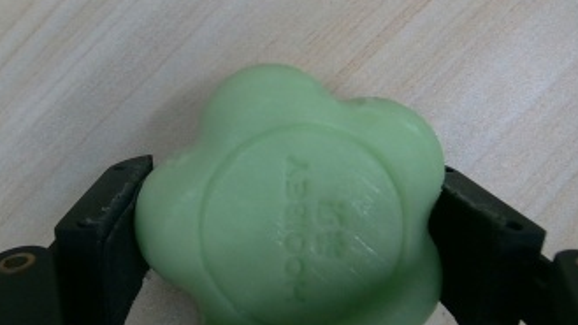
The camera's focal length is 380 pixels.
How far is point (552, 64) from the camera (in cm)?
10.9
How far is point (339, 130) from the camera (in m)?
0.070
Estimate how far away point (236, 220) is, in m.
0.070
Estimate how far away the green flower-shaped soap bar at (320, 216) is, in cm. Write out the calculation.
Real size ≈ 5.7 cm
Edges: (137, 216), (427, 216)
Apparent size = 427 - 137 = 290 px
Distance from the camera = focal length * real size / apparent size = 380 * 5.7 / 290 = 7.5 cm
